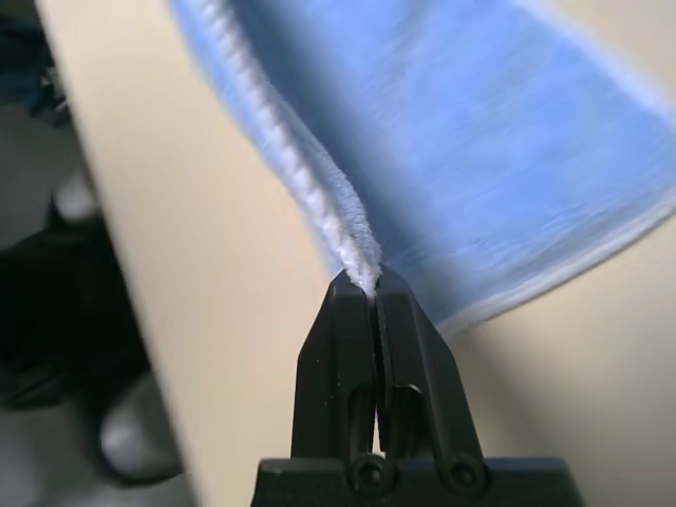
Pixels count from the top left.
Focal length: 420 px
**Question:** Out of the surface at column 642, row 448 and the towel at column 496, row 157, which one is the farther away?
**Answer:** towel at column 496, row 157

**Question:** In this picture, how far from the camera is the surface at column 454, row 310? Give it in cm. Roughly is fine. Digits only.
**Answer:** 16

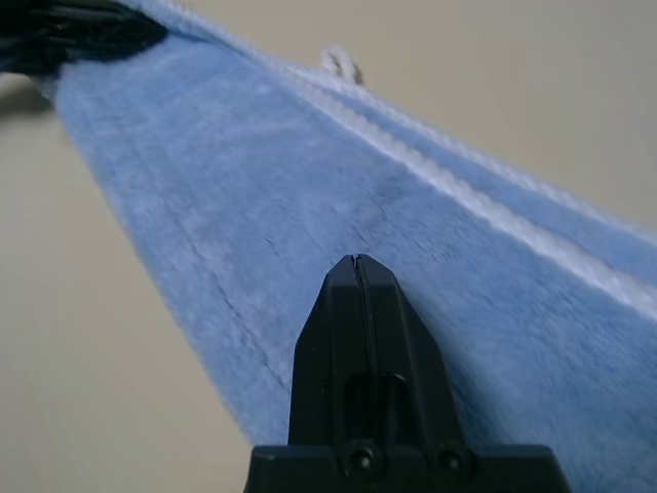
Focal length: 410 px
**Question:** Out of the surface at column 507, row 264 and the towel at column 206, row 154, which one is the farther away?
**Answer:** towel at column 206, row 154

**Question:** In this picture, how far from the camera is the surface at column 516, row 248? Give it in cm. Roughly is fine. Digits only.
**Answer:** 14

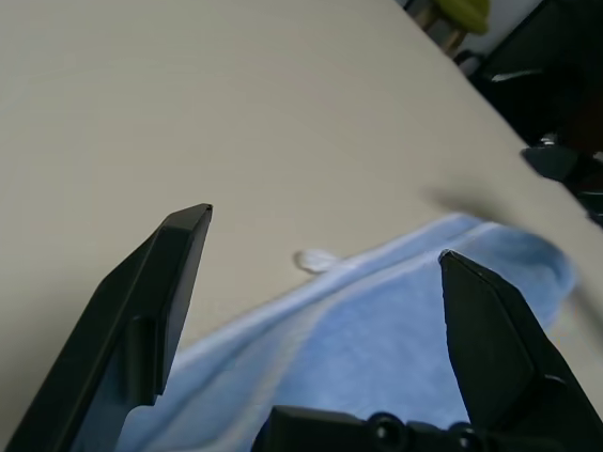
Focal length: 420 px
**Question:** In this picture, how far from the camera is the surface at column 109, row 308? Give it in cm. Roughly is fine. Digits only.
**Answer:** 8

